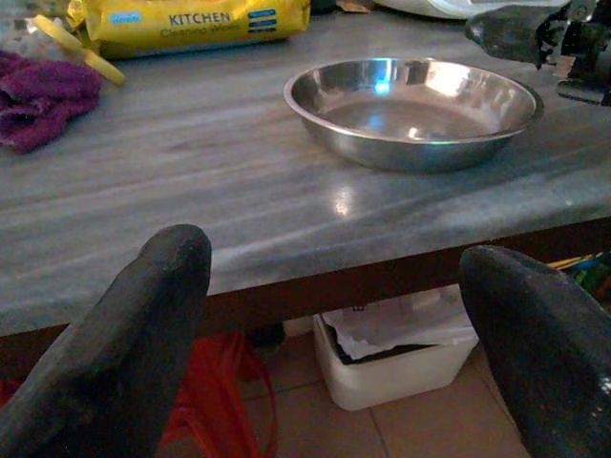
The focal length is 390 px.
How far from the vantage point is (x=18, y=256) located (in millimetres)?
180

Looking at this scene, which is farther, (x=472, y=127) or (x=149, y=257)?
(x=472, y=127)

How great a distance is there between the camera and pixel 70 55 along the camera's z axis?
32.1 centimetres

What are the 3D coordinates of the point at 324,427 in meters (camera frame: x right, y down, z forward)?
(0.032, 0.424, 0.815)

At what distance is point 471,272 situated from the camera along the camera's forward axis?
0.319ft

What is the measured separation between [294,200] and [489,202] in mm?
101

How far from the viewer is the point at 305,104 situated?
275 mm

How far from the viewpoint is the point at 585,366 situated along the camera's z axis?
60 mm

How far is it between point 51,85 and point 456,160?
27.6 centimetres

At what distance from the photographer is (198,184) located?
0.729 feet

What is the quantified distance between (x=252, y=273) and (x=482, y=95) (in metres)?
0.210

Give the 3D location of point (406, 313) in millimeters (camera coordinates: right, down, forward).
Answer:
(177, 159, 708)

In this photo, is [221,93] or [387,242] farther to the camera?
[221,93]

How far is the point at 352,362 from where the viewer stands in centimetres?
68.2

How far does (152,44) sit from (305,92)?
23.1cm

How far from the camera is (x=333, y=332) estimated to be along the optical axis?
28.09 inches

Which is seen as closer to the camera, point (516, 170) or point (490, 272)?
point (490, 272)
